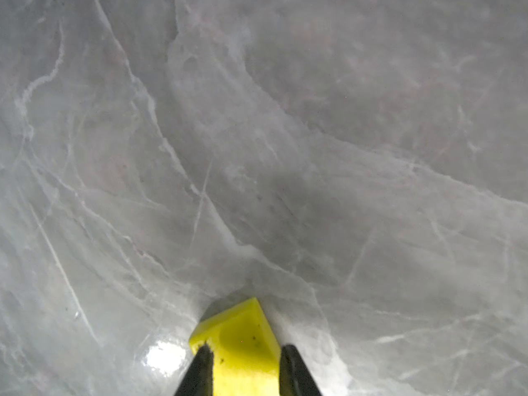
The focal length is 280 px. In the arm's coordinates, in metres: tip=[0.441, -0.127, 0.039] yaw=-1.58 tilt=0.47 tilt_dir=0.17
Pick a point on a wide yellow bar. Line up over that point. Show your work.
Wide yellow bar: at (237, 334)
Going straight down, the gripper lands at: (253, 345)
Error right in the image: about -0.006 m
Error up in the image: about 0.003 m
Image right, in the arm's axes = (cos(yaw), sin(yaw)) = (cos(-1.58), sin(-1.58)) = (-0.009, -1.000)
Image up, in the arm's axes = (-sin(yaw), cos(yaw)) = (1.000, -0.009)
Move = error right * image right + error up * image up = -0.006 * (-0.009, -1.000) + 0.003 * (1.000, -0.009) = (0.003, 0.006) m
New position = tip + move = (0.441, -0.127) + (0.003, 0.006) = (0.444, -0.121) m
Distance to move = sqrt(0.003^2 + 0.006^2) = 0.007 m
Lined up to begin with (within 0.02 m)? 0.007 < 0.02, so yes
